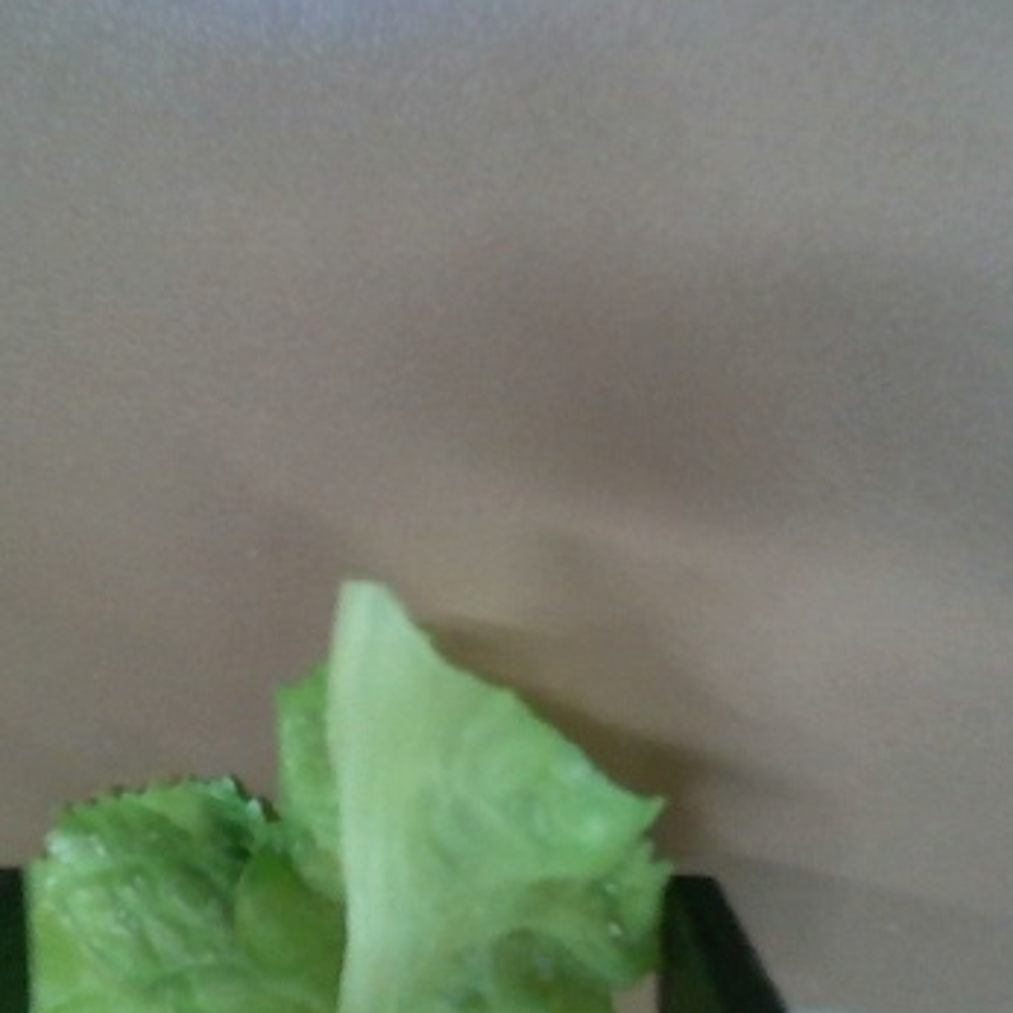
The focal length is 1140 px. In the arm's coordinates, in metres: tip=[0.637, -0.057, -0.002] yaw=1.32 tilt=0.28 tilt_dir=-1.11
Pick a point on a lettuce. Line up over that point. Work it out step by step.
Lettuce: at (346, 988)
Where the gripper would land: (354, 906)
Gap right in the picture ≈ 0.009 m
Gap up in the picture ≈ 0.014 m, after correcting for the viewing angle (in raw pixels, the point is below the landing spot)
Picture right, in the arm's axes = (cos(yaw), sin(yaw)) = (cos(1.32), sin(1.32)) = (0.248, 0.969)
Picture up, in the arm's axes = (-sin(yaw), cos(yaw)) = (-0.969, 0.248)
Move = gap right × picture right + gap up × picture up = 0.009 × (0.248, 0.969) + 0.014 × (-0.969, 0.248) = (-0.011, 0.012) m
Goal = tip + move = (0.637, -0.057) + (-0.011, 0.012) = (0.626, -0.045) m
Length of the move = √((-0.011)² + 0.012²) = 0.016 m
Lined up before moving (within 0.02 m)? 0.016 < 0.02, so yes
